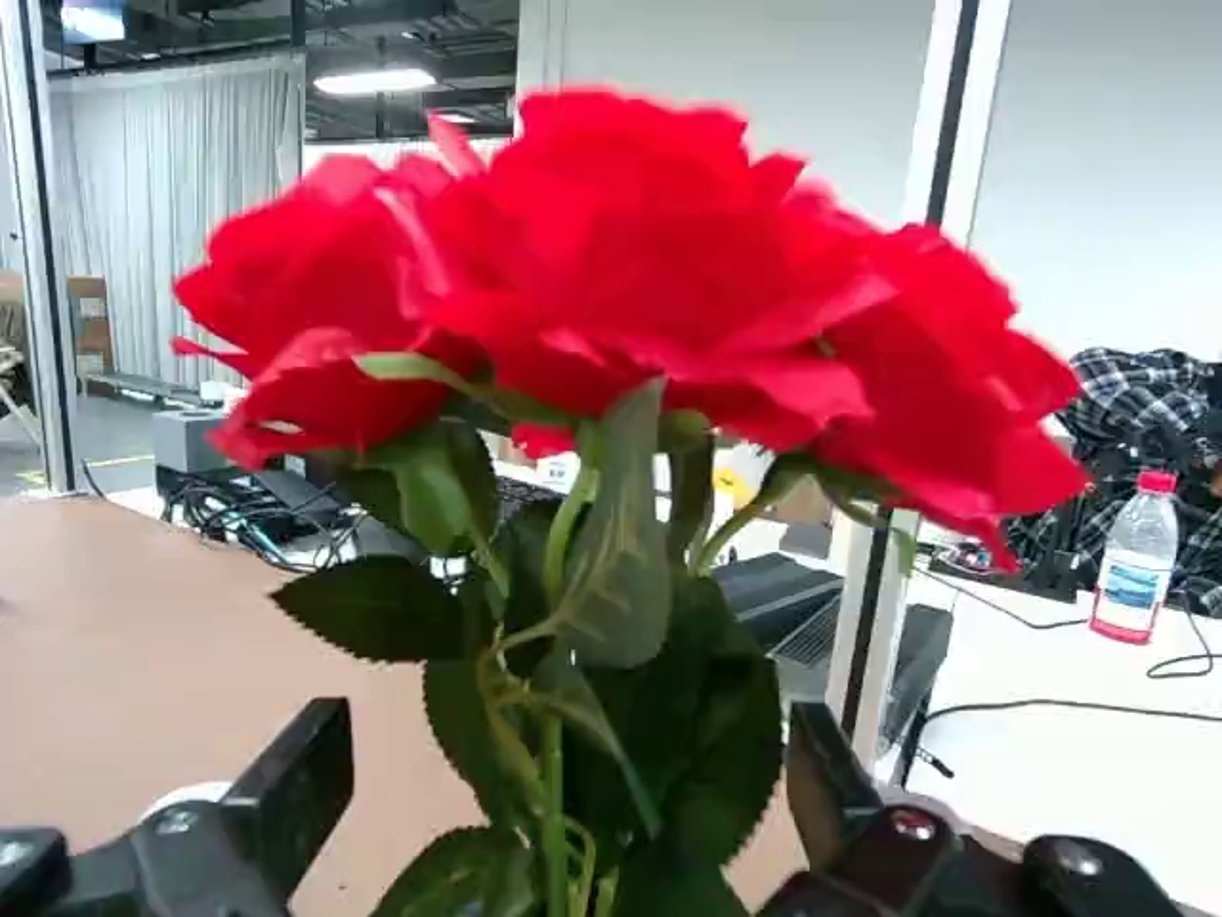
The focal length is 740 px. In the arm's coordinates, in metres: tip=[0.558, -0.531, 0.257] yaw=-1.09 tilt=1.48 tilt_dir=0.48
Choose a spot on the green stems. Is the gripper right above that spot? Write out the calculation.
Green stems: pixel (554, 788)
Spot straight below the gripper: below the picture
Error right in the picture ≈ -0.002 m
Error up in the picture ≈ -0.023 m (measured in the arm's xy plane; from this camera angle, the point appears above the landing spot)
Picture right, in the arm's axes = (cos(yaw), sin(yaw)) = (cos(-1.09), sin(-1.09)) = (0.462, -0.887)
Picture up, in the arm's axes = (-sin(yaw), cos(yaw)) = (0.887, 0.462)
Move = error right * picture right + error up * picture up = -0.002 * (0.462, -0.887) + (-0.023) * (0.887, 0.462) = (-0.021, -0.009) m
Target = tip + move = (0.558, -0.531) + (-0.021, -0.009) = (0.537, -0.540) m
Distance to move = sqrt((-0.021)^2 + (-0.009)^2) = 0.023 m
Lined up (within 0.02 m)? 0.023 >= 0.02, so no
